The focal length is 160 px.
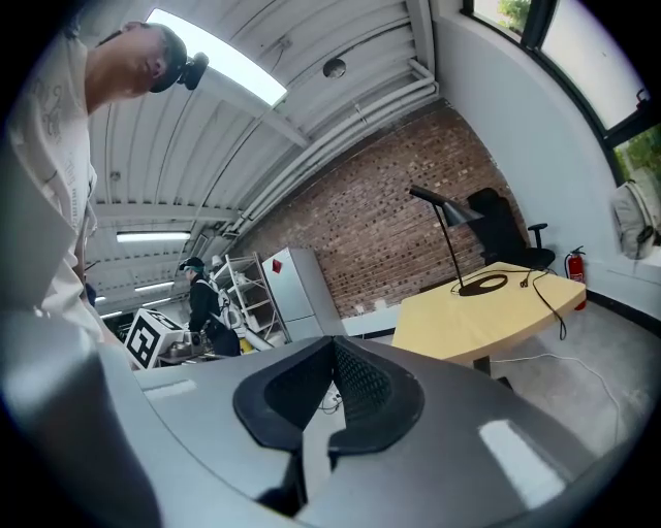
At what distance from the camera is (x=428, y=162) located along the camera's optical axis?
150.2 centimetres

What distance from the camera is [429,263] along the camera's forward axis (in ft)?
5.394

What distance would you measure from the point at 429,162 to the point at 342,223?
134.0 centimetres

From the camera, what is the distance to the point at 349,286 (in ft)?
7.007

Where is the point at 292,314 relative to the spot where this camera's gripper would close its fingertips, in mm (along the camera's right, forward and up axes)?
(-487, 1748, -626)

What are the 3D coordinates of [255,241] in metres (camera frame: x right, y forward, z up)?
(-1.578, 3.009, 0.366)

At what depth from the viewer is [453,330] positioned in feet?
1.245

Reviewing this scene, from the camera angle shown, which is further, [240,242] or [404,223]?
[240,242]

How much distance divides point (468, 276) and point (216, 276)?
375.4 centimetres

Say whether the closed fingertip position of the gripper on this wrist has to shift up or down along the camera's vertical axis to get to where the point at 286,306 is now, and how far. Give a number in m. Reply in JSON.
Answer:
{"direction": "down", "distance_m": 0.544}

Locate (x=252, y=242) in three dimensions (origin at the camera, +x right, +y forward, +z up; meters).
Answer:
(-1.675, 3.057, 0.352)

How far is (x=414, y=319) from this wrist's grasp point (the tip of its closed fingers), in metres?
0.627

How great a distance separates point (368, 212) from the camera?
1921 mm

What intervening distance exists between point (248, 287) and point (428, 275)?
3.179 meters

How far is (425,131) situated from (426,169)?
21.52 inches

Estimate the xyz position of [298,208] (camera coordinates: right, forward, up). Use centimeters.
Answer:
(-53.8, 241.5, 81.8)

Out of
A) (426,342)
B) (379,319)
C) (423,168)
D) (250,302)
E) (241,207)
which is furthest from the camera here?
(250,302)

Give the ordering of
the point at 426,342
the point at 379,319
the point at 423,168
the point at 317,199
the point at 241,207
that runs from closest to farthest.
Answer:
the point at 426,342, the point at 423,168, the point at 379,319, the point at 317,199, the point at 241,207

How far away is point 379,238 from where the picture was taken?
189.0cm

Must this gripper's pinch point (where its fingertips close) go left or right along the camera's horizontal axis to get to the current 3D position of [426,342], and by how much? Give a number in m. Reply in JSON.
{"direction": "right", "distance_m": 0.291}

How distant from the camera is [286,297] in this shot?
1.867m

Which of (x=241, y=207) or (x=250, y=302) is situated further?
(x=250, y=302)

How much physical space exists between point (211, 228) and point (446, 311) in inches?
157.76

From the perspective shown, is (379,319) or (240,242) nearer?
(379,319)

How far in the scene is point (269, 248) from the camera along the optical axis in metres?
2.822

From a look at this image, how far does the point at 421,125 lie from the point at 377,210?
1.301 m

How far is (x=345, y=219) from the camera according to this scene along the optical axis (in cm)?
207.3
